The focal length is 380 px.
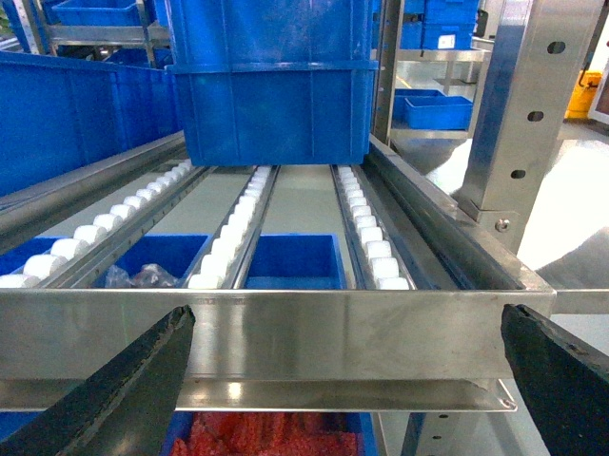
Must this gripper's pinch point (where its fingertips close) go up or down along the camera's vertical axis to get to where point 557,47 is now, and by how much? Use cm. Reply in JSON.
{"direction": "up", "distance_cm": 16.1}

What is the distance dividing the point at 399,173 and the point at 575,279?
25.1cm

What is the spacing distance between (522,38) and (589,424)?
0.290 meters

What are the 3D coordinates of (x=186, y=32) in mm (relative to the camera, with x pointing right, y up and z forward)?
(-195, 320, 595)

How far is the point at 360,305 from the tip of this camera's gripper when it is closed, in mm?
134

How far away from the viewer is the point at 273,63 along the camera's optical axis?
60.3 cm

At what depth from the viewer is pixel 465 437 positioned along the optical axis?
1.595ft

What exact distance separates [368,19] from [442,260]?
404 millimetres

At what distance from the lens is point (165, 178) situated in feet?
1.963

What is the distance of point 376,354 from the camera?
24.4 cm

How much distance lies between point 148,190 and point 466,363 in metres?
0.458

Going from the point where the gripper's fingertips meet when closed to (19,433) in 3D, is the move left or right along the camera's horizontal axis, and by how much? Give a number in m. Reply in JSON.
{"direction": "left", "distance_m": 0.054}

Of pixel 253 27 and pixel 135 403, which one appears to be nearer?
pixel 135 403

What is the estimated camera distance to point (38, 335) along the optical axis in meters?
0.240

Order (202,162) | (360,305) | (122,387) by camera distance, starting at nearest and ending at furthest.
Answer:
(122,387) < (360,305) < (202,162)

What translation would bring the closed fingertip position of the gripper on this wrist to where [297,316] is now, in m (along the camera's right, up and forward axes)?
(-0.018, -0.026, 0.133)

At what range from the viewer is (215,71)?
0.607 meters

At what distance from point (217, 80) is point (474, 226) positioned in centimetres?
47.7

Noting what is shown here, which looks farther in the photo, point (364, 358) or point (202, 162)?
point (202, 162)

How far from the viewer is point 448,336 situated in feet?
0.784

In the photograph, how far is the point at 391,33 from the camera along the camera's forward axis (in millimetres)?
867

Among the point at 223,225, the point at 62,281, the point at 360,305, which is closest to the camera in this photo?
the point at 360,305

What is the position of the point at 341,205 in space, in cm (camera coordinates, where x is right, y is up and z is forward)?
(4.1, 4.3, 53.3)

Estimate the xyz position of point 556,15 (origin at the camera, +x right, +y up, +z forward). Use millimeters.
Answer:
(171, 155, 266)

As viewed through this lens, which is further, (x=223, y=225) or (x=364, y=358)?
(x=223, y=225)

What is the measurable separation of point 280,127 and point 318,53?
0.433 ft

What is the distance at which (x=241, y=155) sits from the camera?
67.9cm
